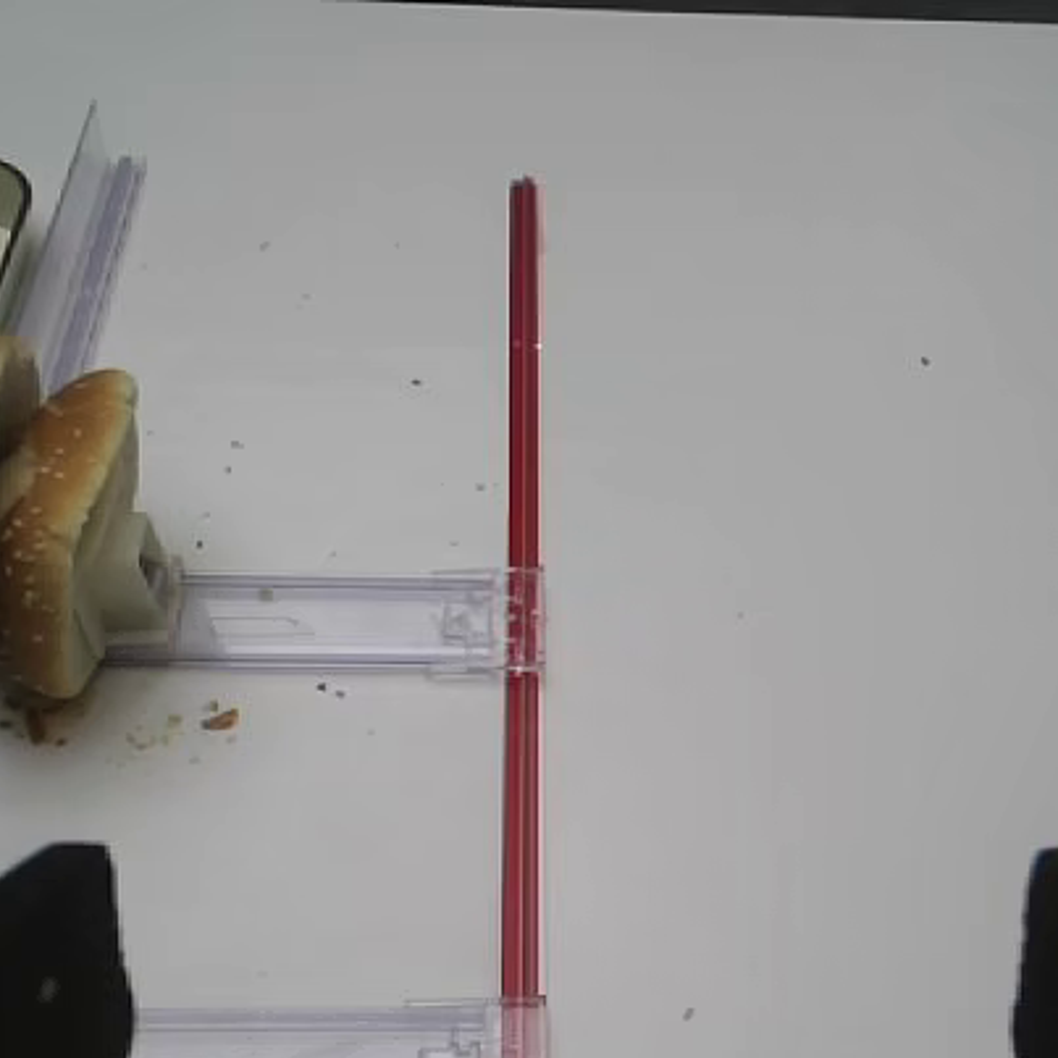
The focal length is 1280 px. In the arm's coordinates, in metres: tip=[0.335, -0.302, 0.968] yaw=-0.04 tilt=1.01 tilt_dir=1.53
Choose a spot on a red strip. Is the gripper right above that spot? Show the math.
Red strip: pixel (521, 657)
Where the gripper would land: below the image
Gap right in the image ≈ -0.014 m
Gap up in the image ≈ 0.175 m
Image right, in the arm's axes = (cos(yaw), sin(yaw)) = (cos(-0.04), sin(-0.04)) = (0.999, -0.040)
Image up, in the arm's axes = (-sin(yaw), cos(yaw)) = (0.040, 0.999)
Move = gap right × image right + gap up × image up = -0.014 × (0.999, -0.040) + 0.175 × (0.040, 0.999) = (-0.007, 0.175) m
Goal = tip + move = (0.335, -0.302) + (-0.007, 0.175) = (0.328, -0.127) m
Length of the move = √((-0.007)² + 0.175²) = 0.175 m
Lined up (within 0.02 m)? 0.175 ≥ 0.02, so no
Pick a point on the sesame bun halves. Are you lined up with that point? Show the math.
Sesame bun halves: pixel (6, 523)
Where the gripper would land: below the image
Gap right in the image ≈ -0.139 m
Gap up in the image ≈ 0.160 m
Image right, in the arm's axes = (cos(yaw), sin(yaw)) = (cos(-0.04), sin(-0.04)) = (0.999, -0.040)
Image up, in the arm's axes = (-sin(yaw), cos(yaw)) = (0.040, 0.999)
Move = gap right × image right + gap up × image up = -0.139 × (0.999, -0.040) + 0.160 × (0.040, 0.999) = (-0.132, 0.165) m
Goal = tip + move = (0.335, -0.302) + (-0.132, 0.165) = (0.203, -0.137) m
Length of the move = √((-0.132)² + 0.165²) = 0.211 m
Lined up (within 0.02 m)? 0.211 ≥ 0.02, so no
